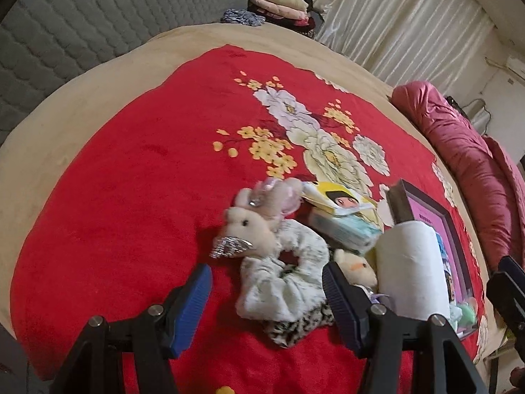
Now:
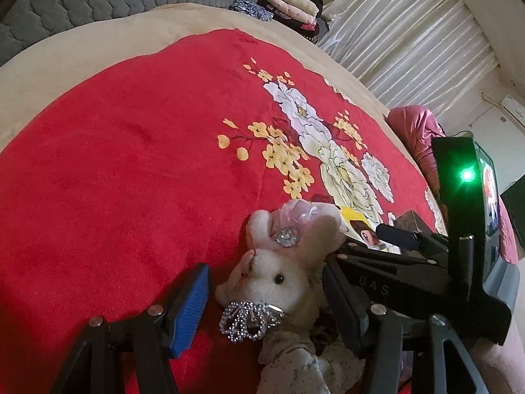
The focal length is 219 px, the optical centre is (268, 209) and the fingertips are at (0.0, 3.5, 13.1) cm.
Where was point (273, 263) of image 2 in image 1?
[240, 213]
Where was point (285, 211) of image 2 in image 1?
[258, 186]
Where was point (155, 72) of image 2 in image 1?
[160, 101]
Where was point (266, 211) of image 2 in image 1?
[248, 189]
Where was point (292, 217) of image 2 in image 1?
[261, 188]
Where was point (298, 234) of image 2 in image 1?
[265, 198]
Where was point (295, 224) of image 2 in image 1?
[262, 192]
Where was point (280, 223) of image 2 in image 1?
[253, 193]
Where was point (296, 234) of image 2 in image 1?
[263, 198]
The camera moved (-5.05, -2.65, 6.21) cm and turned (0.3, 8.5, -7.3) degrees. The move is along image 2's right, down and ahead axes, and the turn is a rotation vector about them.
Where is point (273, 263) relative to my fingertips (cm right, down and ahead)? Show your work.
Match in image 1: (240, 213)
Lens distortion: small
Corrected for the turn = (240, 213) rotated by (-0.3, -8.5, 7.3) degrees = (206, 208)
Disparity in x = 206 − 273 = -67 px
Pixels from centre = 206 − 268 = -62 px
Depth = (focal length × move right − pixels from centre × move ahead) / disparity = (219 × (-5.05) − (-62) × 6.21) / (-67) = (-1105.95 − (-385.02)) / (-67) = -720.93 / (-67) = 10.8 cm
Right of the camera = (x − centre x) × depth / focal length = (273 − 268) × 10.8 / 219 = 0.2 cm
Down from the camera = (y − centre y) × depth / focal length = (263 − 209) × 10.8 / 219 = 2.7 cm
Offset = (right, down, depth) − fingertips = (0.2, 2.7, 10.8) − (0.0, 3.5, 13.1) = (0.2, -0.8, -2.3) cm
Between the fingers? maybe
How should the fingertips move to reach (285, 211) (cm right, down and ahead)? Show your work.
Match in image 1: (258, 186)
Lens distortion: small
Corrected for the turn = (258, 186) rotated by (-0.3, -8.5, 7.3) degrees = (228, 184)
Disparity in x = 228 − 285 = -57 px
Pixels from centre = 228 − 268 = -40 px
Depth = (focal length × move right − pixels from centre × move ahead) / disparity = (219 × (-5.05) − (-40) × 6.21) / (-57) = (-1105.95 − (-248.4)) / (-57) = -857.55 / (-57) = 15.0 cm
Right of the camera = (x − centre x) × depth / focal length = (285 − 268) × 15.0 / 219 = 1.2 cm
Down from the camera = (y − centre y) × depth / focal length = (211 − 209) × 15.0 / 219 = 0.1 cm
Offset = (right, down, depth) − fingertips = (1.2, 0.1, 15.0) − (0.0, 3.5, 13.1) = (1.2, -3.4, 1.9) cm
Between the fingers? no
